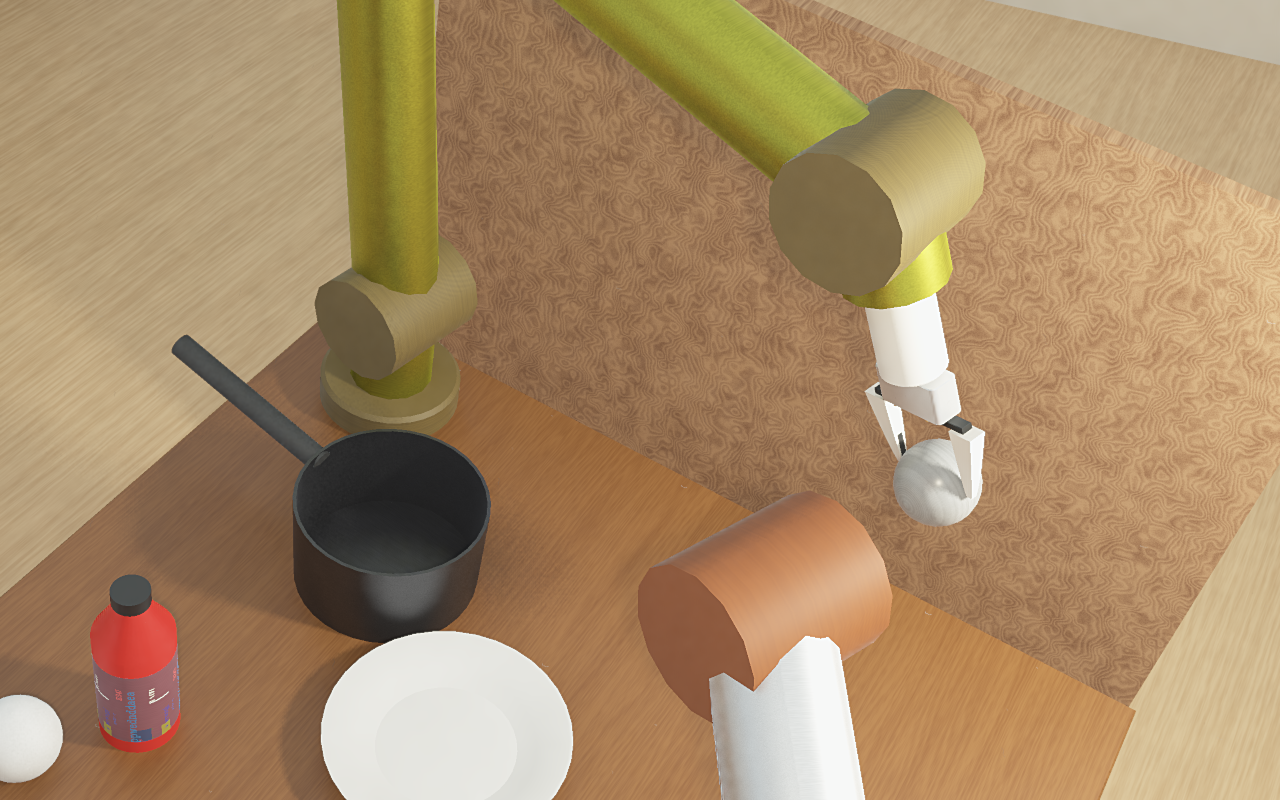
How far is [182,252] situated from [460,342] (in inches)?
37.97

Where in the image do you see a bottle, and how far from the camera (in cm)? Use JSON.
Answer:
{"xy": [135, 668], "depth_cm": 128.7}

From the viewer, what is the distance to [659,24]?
116.8 centimetres

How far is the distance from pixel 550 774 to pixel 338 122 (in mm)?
1919

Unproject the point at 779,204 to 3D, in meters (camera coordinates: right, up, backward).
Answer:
(0.093, 0.131, -1.138)

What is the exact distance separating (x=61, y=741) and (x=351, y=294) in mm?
464

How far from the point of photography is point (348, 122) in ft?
4.769

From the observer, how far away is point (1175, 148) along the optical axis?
3457mm

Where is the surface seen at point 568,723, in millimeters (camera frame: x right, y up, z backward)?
(-60, -270, -1421)

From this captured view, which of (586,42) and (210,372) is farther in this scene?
(586,42)

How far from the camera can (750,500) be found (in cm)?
188.4

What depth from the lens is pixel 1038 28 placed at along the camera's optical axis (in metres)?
3.710

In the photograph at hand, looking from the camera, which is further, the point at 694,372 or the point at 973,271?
the point at 694,372

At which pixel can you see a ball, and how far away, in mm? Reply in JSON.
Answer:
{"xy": [932, 484], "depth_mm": 1261}

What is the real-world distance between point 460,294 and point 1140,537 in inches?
27.34

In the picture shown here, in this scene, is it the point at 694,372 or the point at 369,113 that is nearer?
the point at 369,113

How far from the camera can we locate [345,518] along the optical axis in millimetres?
1566

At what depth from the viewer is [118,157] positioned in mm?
2898

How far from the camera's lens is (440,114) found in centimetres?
178.0
